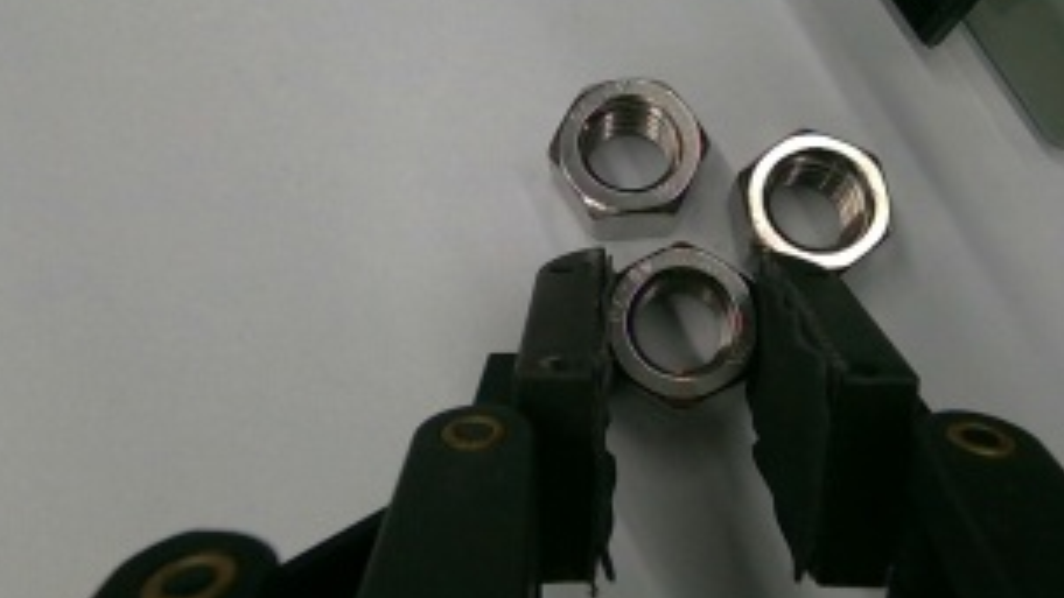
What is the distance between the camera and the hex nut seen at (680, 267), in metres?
~0.091 m
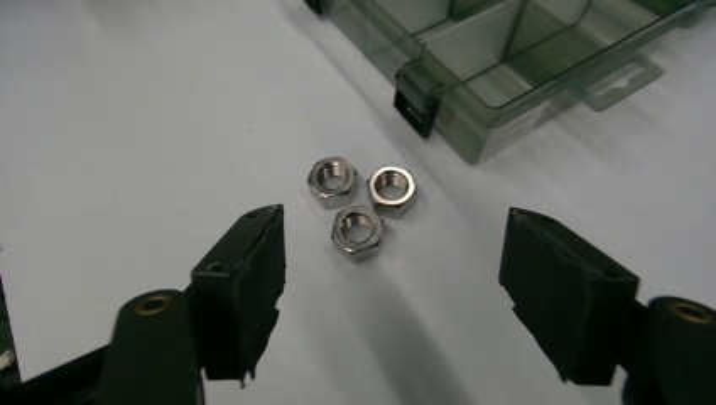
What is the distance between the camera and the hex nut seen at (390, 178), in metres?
~0.173 m
